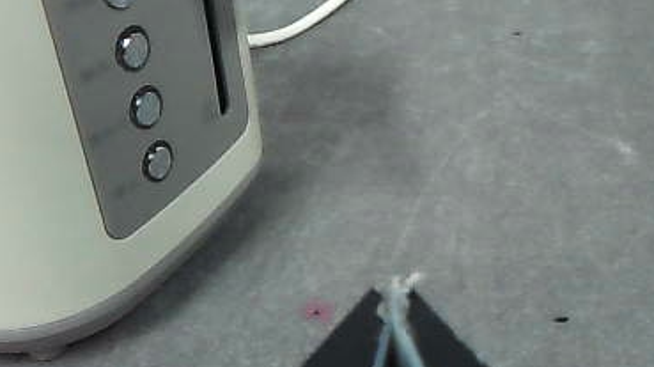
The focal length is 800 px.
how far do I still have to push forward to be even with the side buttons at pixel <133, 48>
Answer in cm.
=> 12.5 cm along the approach axis.
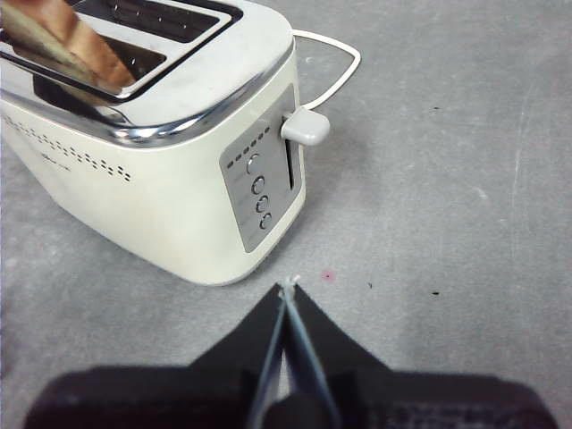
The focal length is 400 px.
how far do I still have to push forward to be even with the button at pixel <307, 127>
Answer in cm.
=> 15.9 cm along the approach axis.
